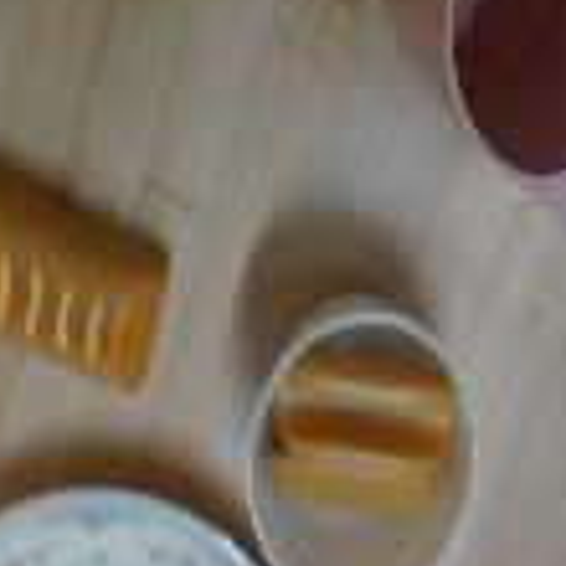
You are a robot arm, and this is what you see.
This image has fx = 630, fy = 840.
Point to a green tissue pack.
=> I'd need a view that shows the green tissue pack, and this one doesn't.
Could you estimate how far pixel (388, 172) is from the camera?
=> 28.3 centimeters
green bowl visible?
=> no
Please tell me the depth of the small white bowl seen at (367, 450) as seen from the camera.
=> 27.9 centimeters
